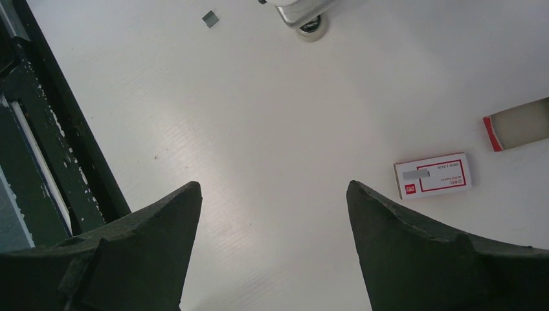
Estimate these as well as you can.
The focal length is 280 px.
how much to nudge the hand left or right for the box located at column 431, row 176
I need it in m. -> right 0.161 metres
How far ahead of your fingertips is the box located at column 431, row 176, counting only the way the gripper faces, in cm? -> 8.0 centimetres
